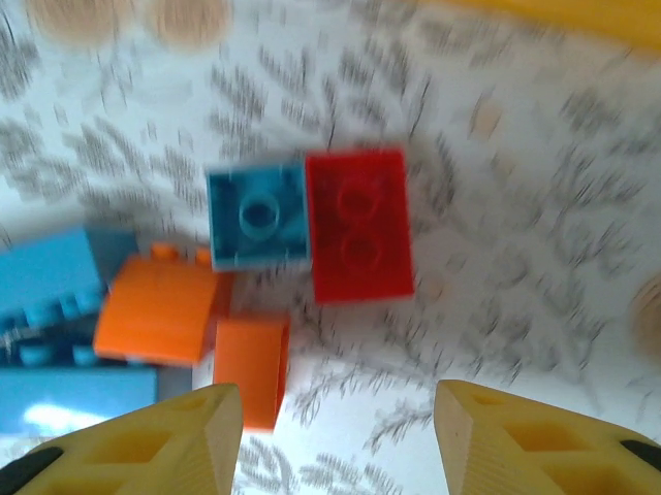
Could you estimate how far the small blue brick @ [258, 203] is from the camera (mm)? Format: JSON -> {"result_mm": 131}
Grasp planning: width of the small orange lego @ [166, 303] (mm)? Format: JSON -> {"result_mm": 38}
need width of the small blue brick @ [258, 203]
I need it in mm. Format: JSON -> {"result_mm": 31}
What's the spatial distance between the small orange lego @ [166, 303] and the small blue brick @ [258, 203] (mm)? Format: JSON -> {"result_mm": 42}
